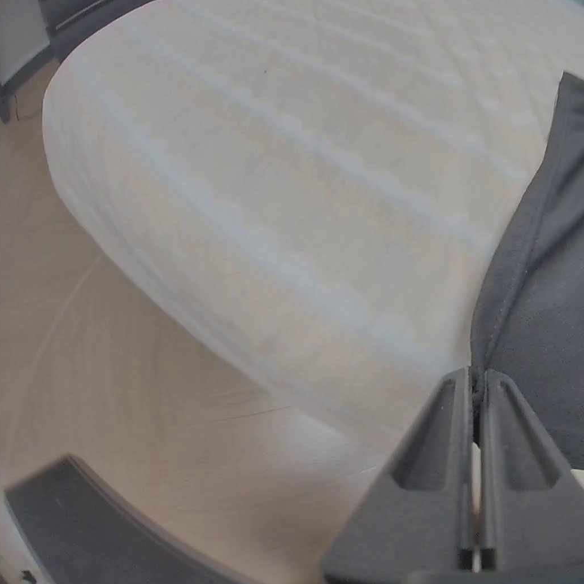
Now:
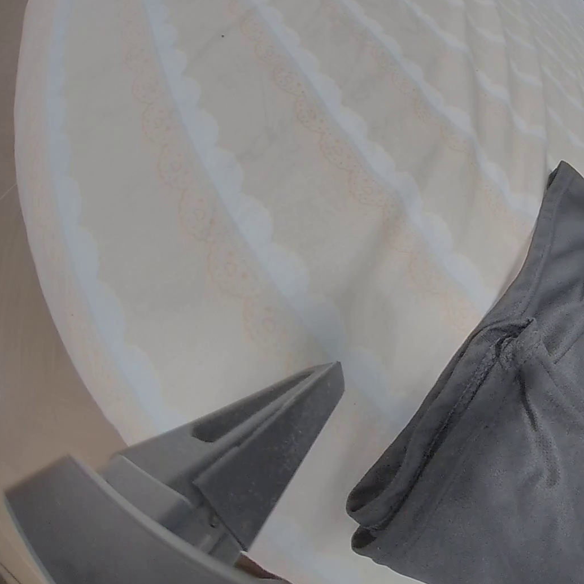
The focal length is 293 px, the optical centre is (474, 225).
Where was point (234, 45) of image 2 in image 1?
[277, 74]
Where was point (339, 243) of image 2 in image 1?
[410, 161]
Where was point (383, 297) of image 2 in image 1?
[451, 185]
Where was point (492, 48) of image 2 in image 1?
[453, 27]
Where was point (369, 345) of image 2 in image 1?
[454, 213]
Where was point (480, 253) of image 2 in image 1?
[504, 151]
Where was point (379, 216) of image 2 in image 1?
[428, 142]
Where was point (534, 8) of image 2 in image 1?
out of view
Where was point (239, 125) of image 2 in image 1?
[311, 115]
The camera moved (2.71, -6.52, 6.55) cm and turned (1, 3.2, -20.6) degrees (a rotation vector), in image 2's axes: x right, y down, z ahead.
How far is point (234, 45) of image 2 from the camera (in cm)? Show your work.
Same point in image 1: (277, 74)
Lens distortion: too large to triangulate
Estimated depth ≈ 13.4 cm
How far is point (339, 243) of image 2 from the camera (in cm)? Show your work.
Same point in image 1: (410, 161)
Lens distortion: too large to triangulate
Estimated depth ≈ 13.4 cm
